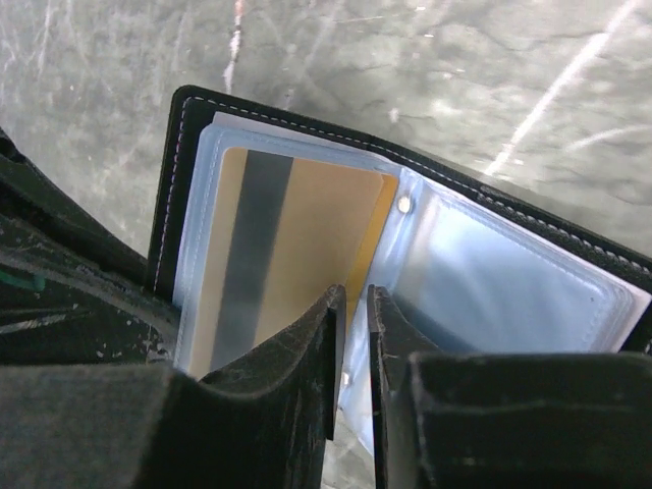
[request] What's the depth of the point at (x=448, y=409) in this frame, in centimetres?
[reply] 3cm.
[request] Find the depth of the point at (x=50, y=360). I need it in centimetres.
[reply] 14cm.
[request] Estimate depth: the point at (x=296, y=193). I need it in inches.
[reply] 5in.
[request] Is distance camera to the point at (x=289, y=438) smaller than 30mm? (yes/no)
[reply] No.
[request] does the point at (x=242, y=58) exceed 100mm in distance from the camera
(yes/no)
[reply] Yes.
